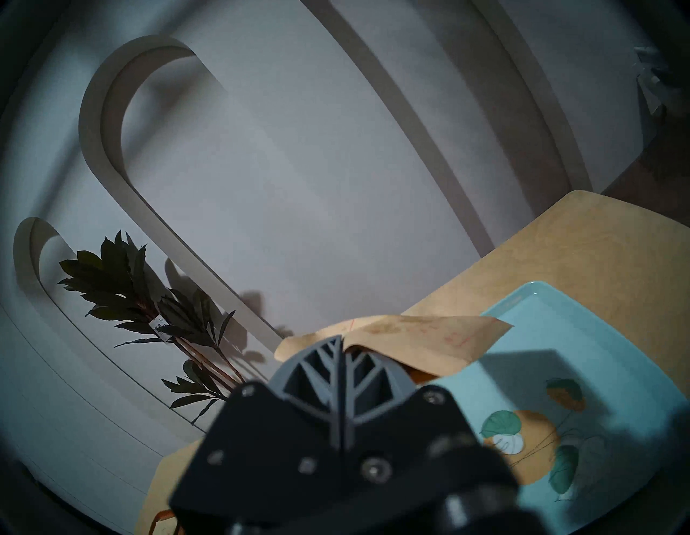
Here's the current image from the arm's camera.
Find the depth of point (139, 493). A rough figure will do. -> Its depth is about 2.0 metres.
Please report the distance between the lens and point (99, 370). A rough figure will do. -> Estimated at 1.7 metres.
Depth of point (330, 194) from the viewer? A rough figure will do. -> Depth: 1.3 metres.
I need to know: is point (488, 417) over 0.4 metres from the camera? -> nope
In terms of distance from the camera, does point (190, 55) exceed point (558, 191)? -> nope
